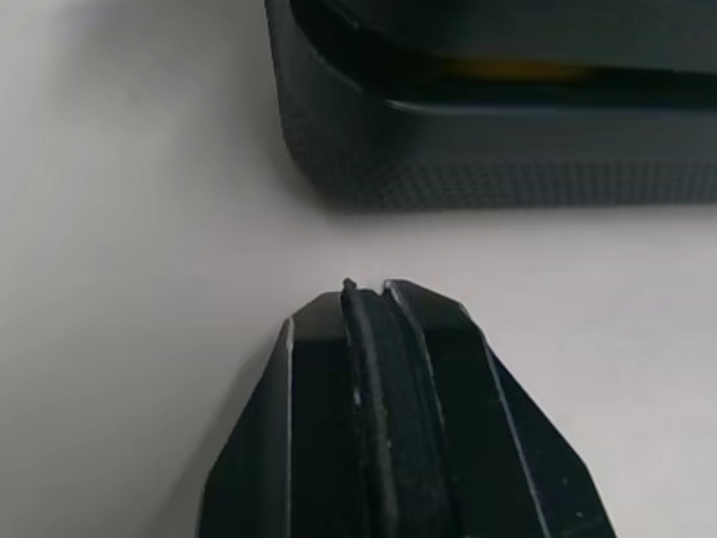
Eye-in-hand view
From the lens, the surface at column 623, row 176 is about 10.2 cm away.
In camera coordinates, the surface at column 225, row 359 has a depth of 9.8 cm.
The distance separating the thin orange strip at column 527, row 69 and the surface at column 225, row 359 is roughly 5.4 cm.
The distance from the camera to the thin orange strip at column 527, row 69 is 8.1 cm.
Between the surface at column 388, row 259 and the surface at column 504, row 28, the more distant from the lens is the surface at column 388, row 259.
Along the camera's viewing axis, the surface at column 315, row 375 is 6.8 cm out.
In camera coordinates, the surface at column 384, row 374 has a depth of 6.7 cm.
